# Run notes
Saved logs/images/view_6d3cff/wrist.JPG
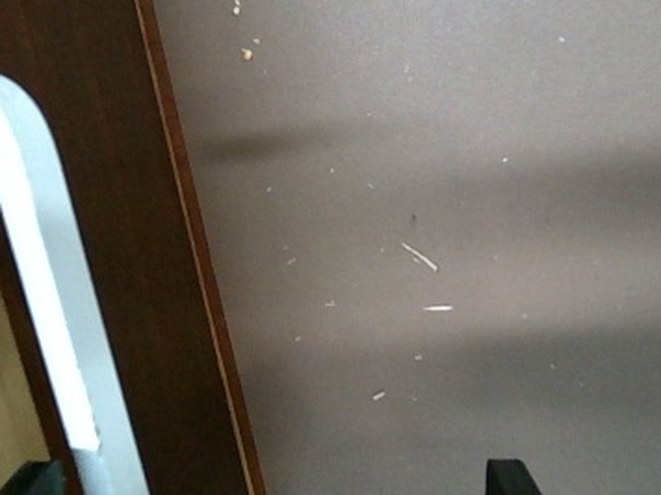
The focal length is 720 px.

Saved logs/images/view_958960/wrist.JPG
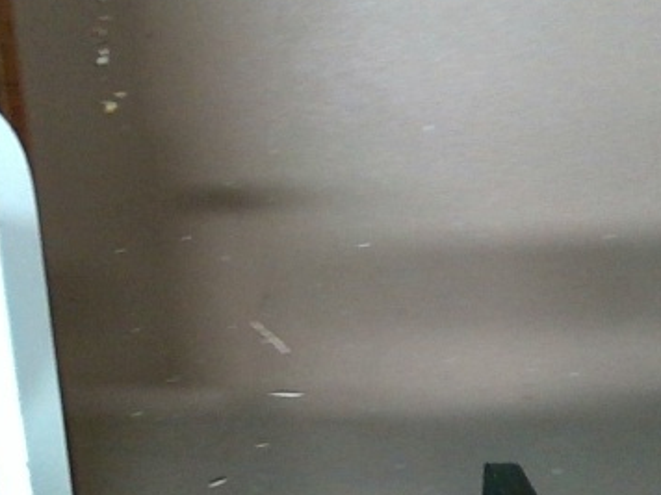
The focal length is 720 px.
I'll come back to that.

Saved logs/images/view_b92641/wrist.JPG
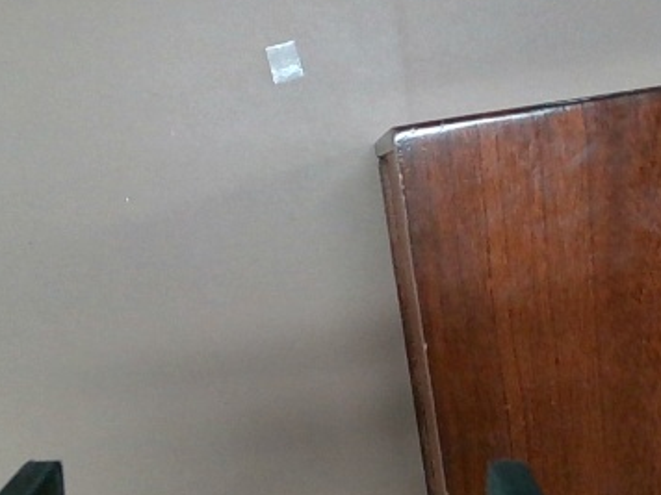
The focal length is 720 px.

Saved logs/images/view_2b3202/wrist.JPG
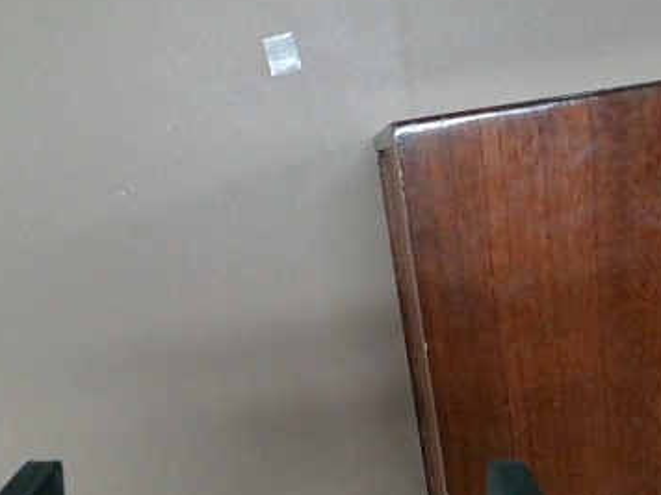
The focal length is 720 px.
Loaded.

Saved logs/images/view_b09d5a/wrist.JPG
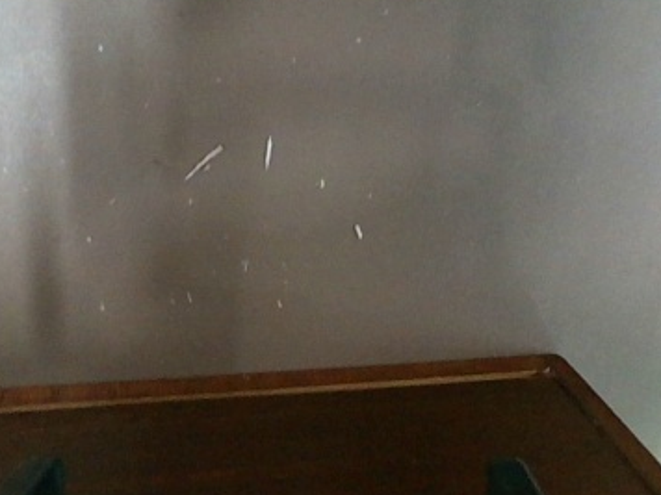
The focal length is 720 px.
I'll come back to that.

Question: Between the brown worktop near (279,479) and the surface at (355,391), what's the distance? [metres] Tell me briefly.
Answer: Straight line: 0.058 m.

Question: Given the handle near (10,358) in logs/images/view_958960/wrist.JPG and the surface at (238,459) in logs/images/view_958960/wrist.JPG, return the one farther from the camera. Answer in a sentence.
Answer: It's the surface at (238,459) in logs/images/view_958960/wrist.JPG.

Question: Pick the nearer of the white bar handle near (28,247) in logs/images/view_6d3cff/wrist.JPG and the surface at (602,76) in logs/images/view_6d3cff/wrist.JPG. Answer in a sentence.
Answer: The white bar handle near (28,247) in logs/images/view_6d3cff/wrist.JPG is closer.

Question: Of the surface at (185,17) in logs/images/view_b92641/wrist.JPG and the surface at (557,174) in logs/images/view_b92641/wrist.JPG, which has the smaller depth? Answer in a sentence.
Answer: The surface at (557,174) in logs/images/view_b92641/wrist.JPG is the nearer one.

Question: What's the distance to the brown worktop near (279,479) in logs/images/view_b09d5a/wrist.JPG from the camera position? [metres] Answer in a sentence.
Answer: That's 0.241 m.

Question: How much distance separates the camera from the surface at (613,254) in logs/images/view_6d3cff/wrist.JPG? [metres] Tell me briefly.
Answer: Around 0.264 m.

